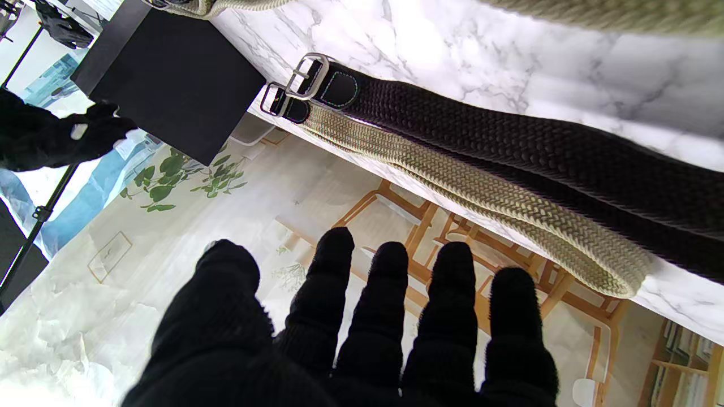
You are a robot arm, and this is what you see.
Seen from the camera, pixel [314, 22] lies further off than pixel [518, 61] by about 7.6 centimeters.
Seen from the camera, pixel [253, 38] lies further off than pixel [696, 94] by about 20.6 centimeters.
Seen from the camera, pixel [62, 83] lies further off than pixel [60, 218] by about 51.5 centimeters.
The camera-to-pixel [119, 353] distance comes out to 72.1 centimeters.
